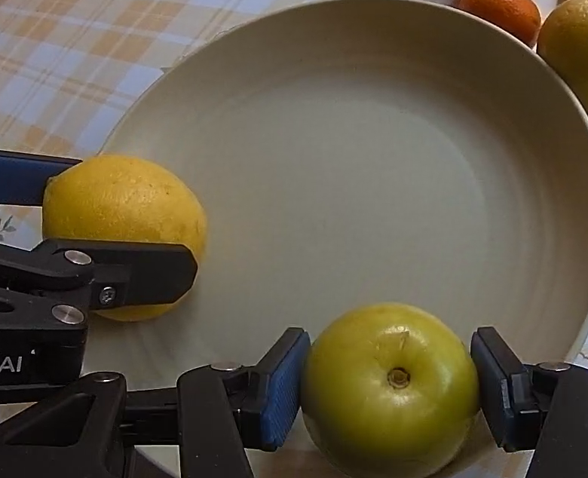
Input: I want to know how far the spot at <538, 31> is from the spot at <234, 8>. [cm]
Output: approx. 16.7 centimeters
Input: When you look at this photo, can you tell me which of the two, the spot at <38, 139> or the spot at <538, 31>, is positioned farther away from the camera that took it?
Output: the spot at <38, 139>
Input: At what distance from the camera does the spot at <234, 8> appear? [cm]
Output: approx. 29.3 centimeters
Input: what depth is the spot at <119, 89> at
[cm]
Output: approx. 29.1 centimeters
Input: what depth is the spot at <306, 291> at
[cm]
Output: approx. 20.1 centimeters
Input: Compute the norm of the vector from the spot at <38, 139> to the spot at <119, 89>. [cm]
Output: approx. 5.7 centimeters
